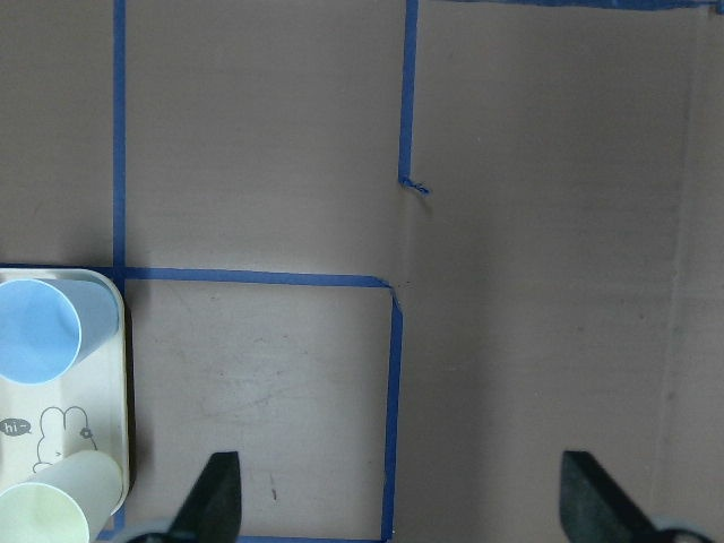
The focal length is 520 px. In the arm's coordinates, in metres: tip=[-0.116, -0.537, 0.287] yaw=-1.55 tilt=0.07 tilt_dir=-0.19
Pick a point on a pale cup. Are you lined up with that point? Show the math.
Pale cup: pixel (51, 514)
Going straight down, the gripper lands at: (377, 325)
Gap right in the image ≈ -0.281 m
Gap up in the image ≈ -0.153 m
Image right, in the arm's axes = (cos(yaw), sin(yaw)) = (cos(-1.55), sin(-1.55)) = (0.021, -1.000)
Image up, in the arm's axes = (-sin(yaw), cos(yaw)) = (1.000, 0.021)
Move = gap right · image right + gap up · image up = -0.281 · (0.021, -1.000) + (-0.153) · (1.000, 0.021) = (-0.159, 0.278) m
New position = tip + move = (-0.116, -0.537) + (-0.159, 0.278) = (-0.275, -0.259) m
Length of the move = √((-0.159)² + 0.278²) = 0.320 m
Lined up (within 0.02 m)? 0.320 ≥ 0.02, so no
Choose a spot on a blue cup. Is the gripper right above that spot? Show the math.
Blue cup: pixel (40, 329)
Going straight down, the gripper lands at: (377, 325)
Gap right in the image ≈ -0.278 m
Gap up in the image ≈ 0.006 m
Image right, in the arm's axes = (cos(yaw), sin(yaw)) = (cos(-1.55), sin(-1.55)) = (0.021, -1.000)
Image up, in the arm's axes = (-sin(yaw), cos(yaw)) = (1.000, 0.021)
Move = gap right · image right + gap up · image up = -0.278 · (0.021, -1.000) + 0.006 · (1.000, 0.021) = (0.000, 0.278) m
New position = tip + move = (-0.116, -0.537) + (0.000, 0.278) = (-0.116, -0.259) m
Length of the move = √(0.000² + 0.278²) = 0.278 m
Lined up (within 0.02 m)? 0.278 ≥ 0.02, so no
